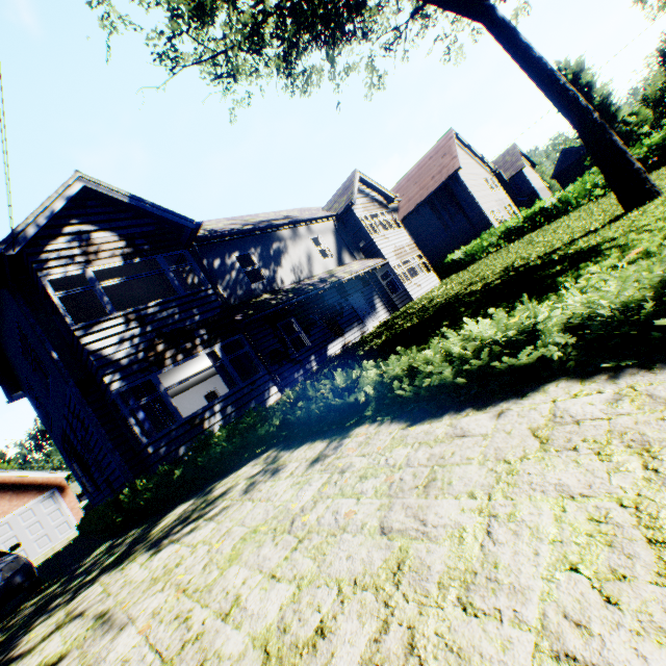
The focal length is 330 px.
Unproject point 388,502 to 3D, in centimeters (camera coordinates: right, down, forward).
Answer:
(44, 134, 264)

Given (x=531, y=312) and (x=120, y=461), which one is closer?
(x=531, y=312)

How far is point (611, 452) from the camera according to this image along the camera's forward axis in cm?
194

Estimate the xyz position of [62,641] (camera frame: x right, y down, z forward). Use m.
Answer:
(-2.72, 3.10, 3.35)

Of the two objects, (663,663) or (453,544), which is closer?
(663,663)

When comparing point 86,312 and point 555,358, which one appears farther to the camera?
point 86,312

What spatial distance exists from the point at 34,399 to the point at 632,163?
23144 millimetres

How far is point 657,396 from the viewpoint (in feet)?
7.09

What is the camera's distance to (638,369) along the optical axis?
2531mm

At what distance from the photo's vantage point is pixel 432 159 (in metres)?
31.0

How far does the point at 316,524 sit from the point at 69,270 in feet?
32.7

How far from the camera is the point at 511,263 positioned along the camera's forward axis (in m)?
11.5

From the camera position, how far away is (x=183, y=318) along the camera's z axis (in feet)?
34.1

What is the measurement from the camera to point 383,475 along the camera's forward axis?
3078 millimetres

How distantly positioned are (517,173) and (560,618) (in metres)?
57.8

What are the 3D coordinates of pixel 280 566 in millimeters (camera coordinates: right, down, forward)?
(-410, 1824, 2600)

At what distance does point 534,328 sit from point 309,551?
9.50ft

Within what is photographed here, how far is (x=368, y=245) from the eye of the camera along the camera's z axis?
772 inches

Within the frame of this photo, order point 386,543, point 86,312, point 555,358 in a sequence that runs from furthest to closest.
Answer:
1. point 86,312
2. point 555,358
3. point 386,543

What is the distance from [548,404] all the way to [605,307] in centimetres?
98

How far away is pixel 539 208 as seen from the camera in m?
21.3

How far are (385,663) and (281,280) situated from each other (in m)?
14.5

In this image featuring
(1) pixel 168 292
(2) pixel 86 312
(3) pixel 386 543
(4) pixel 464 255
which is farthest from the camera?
(4) pixel 464 255
